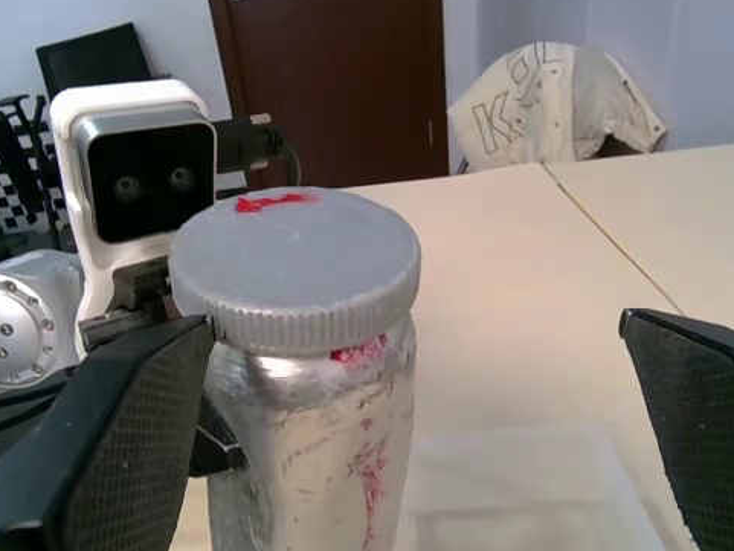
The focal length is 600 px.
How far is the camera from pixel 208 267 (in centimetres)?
11.8

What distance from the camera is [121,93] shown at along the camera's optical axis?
0.194 metres

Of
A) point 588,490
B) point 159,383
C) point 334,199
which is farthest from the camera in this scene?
point 588,490

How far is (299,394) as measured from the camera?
0.363 feet

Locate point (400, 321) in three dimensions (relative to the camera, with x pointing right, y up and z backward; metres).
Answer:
(0.007, -0.009, -0.121)

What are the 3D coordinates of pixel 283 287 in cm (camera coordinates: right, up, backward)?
(-1.5, -0.2, -11.1)

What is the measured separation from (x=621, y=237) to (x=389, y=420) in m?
0.501

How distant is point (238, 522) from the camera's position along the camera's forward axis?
133 millimetres

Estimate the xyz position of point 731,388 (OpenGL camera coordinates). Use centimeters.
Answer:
(4.4, -1.4, -7.1)

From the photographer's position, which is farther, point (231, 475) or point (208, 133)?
point (208, 133)

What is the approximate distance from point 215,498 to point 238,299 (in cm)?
5.6

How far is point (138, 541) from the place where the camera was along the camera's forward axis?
6.8cm

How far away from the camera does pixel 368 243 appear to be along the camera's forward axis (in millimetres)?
127

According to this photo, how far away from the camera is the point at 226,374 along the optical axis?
0.112 meters

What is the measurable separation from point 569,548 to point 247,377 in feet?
0.802

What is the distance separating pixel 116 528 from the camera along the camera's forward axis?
63 mm

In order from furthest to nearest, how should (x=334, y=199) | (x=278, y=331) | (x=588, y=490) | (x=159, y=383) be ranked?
(x=588, y=490) → (x=334, y=199) → (x=278, y=331) → (x=159, y=383)

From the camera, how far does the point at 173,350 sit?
8.2 centimetres

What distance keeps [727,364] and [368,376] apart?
0.203ft

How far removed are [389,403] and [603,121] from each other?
3.593 ft

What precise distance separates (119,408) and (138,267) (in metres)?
0.142

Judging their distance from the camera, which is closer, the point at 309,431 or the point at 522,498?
the point at 309,431

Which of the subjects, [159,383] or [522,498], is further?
[522,498]
